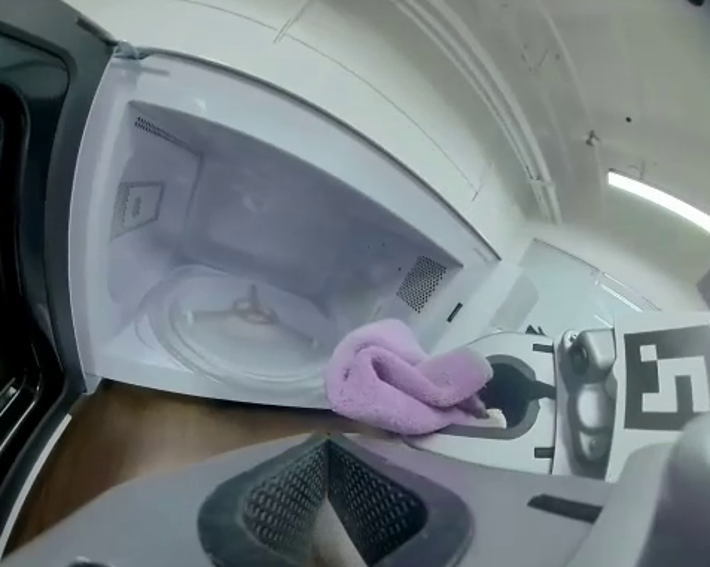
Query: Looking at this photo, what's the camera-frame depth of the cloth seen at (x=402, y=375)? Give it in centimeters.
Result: Approximately 11.7 cm.
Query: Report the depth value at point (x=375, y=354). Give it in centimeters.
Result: I'd estimate 11.8 cm.
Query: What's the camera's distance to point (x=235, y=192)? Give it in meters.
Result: Approximately 0.331 m.
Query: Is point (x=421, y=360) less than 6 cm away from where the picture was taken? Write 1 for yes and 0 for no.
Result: 0
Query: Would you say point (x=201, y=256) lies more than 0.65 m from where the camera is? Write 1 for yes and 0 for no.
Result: 0
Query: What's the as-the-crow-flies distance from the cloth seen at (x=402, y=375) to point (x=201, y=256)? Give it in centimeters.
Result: It's about 38.4 cm.
